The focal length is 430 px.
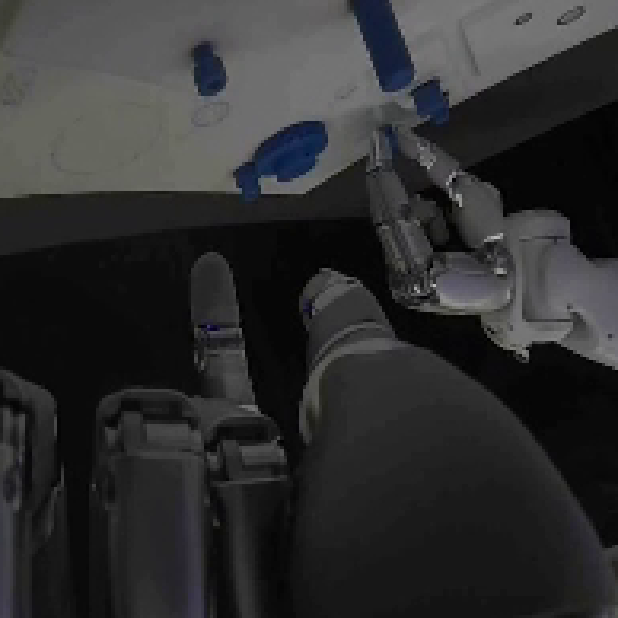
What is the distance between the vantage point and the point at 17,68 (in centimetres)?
13.4

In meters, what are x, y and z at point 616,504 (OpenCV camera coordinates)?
(1.085, 0.528, 1.212)

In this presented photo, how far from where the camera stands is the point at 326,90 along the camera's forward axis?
0.27 metres

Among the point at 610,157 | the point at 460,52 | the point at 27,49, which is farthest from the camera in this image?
the point at 610,157

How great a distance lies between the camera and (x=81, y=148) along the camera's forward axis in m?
0.21

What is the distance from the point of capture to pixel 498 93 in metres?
0.43

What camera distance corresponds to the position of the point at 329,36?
0.641 ft

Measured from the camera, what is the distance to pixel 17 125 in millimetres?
162

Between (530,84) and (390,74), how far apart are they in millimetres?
367

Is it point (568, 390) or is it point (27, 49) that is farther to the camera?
point (568, 390)

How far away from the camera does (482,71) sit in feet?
1.07

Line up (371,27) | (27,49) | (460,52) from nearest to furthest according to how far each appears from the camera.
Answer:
(27,49)
(371,27)
(460,52)

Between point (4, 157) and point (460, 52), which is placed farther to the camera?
point (460, 52)

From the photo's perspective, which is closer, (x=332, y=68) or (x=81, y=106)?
(x=81, y=106)

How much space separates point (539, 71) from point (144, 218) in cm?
41.1

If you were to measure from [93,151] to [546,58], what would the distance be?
1.246 feet

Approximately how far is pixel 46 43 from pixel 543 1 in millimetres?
273

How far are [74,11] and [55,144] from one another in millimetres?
100

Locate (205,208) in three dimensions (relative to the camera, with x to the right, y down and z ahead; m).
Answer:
(-0.104, -0.082, 0.425)

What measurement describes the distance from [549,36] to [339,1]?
228mm

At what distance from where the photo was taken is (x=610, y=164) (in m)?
1.11

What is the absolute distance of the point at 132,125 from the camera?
21.4 centimetres

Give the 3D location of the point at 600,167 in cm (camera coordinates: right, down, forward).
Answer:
(89.0, -36.4, 112.3)
